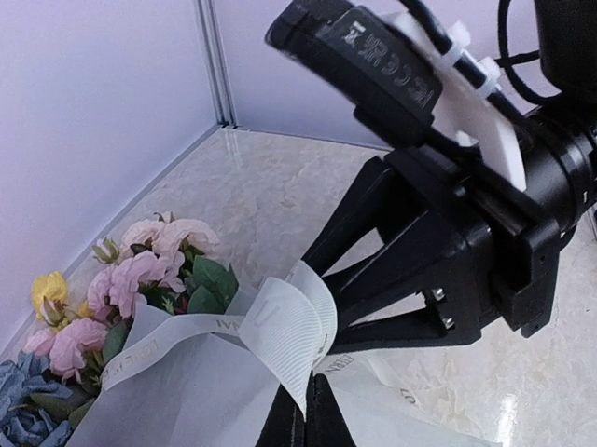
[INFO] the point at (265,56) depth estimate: 58.2 cm
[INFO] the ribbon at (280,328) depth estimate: 9.9 cm
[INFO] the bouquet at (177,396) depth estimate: 21.0 cm
